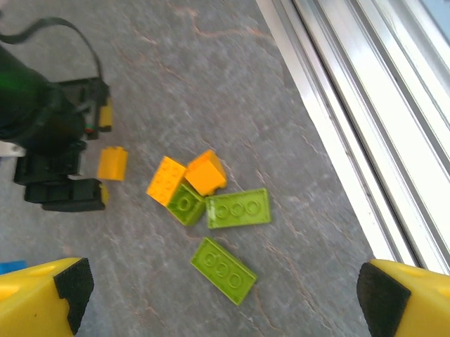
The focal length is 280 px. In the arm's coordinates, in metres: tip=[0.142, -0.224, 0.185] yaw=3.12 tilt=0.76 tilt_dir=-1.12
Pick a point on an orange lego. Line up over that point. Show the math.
Orange lego: at (205, 173)
Going straight down, the gripper lands at: (304, 243)
Offset right in the picture ~ -0.088 m
Offset up in the picture ~ 0.068 m
Picture right, in the arm's axes = (cos(yaw), sin(yaw)) = (cos(3.12), sin(3.12)) = (-1.000, 0.022)
Picture up, in the arm's axes = (-sin(yaw), cos(yaw)) = (-0.022, -1.000)
Move = offset right * picture right + offset up * picture up = -0.088 * (-1.000, 0.022) + 0.068 * (-0.022, -1.000) = (0.087, -0.070) m
New position = tip + move = (0.142, -0.224) + (0.087, -0.070) = (0.229, -0.294) m
Length of the move = sqrt(0.087**2 + (-0.070)**2) = 0.112 m
Lined up before moving (within 0.02 m)? 0.112 >= 0.02, so no
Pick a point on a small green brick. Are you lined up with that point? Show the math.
Small green brick: at (186, 205)
Going straight down, the gripper lands at: (304, 243)
Offset right in the picture ~ -0.117 m
Offset up in the picture ~ 0.038 m
Picture right, in the arm's axes = (cos(yaw), sin(yaw)) = (cos(3.12), sin(3.12)) = (-1.000, 0.022)
Picture up, in the arm's axes = (-sin(yaw), cos(yaw)) = (-0.022, -1.000)
Move = offset right * picture right + offset up * picture up = -0.117 * (-1.000, 0.022) + 0.038 * (-0.022, -1.000) = (0.116, -0.041) m
New position = tip + move = (0.142, -0.224) + (0.116, -0.041) = (0.258, -0.265) m
Length of the move = sqrt(0.116**2 + (-0.041)**2) = 0.123 m
Lined up (within 0.02 m)? 0.123 >= 0.02, so no
